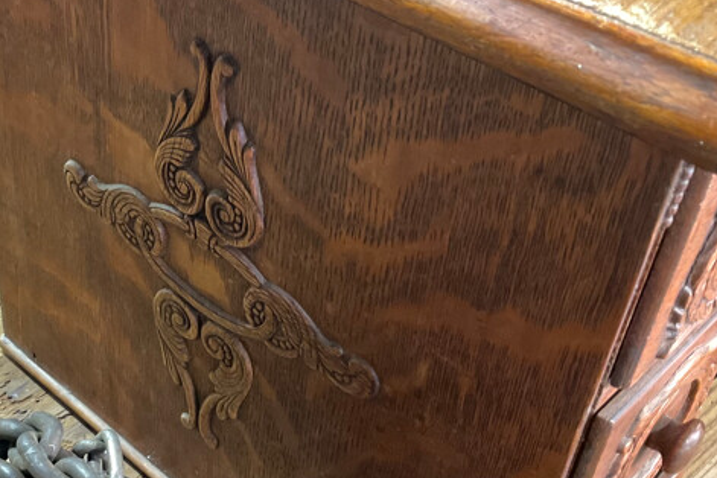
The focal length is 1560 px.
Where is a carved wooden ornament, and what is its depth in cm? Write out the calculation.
Position in the image: (226, 242)
Edges: (192, 46), (251, 388)
Size in the image = √((251 − 192)² + (388 − 46)²) = 347 px
Real size ≈ 19.7 cm
Distance from the camera = focal length × real size / size in the image = 1560 × 19.7 / 347 = 88.6 cm
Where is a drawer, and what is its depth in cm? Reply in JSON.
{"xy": [640, 440], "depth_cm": 82.7}
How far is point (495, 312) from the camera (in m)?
0.765
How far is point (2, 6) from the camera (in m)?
0.941
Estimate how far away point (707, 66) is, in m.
0.629
